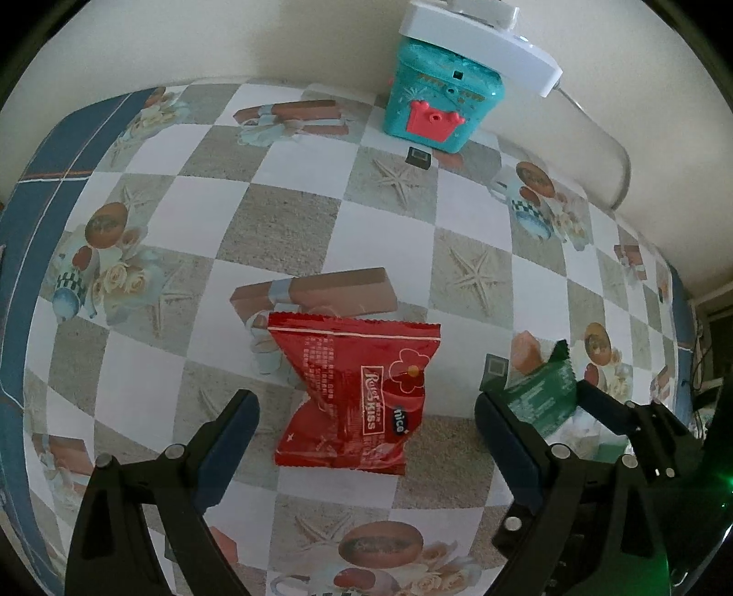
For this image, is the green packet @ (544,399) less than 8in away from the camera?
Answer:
yes
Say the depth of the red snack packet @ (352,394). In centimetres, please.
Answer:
10.7cm.
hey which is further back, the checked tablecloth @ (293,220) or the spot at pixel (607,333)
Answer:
That's the spot at pixel (607,333).
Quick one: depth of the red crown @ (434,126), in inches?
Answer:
Somewhere near 7.1in.
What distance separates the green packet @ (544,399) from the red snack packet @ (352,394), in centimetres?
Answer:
About 12.1cm.
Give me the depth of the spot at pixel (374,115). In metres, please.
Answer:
0.208m.
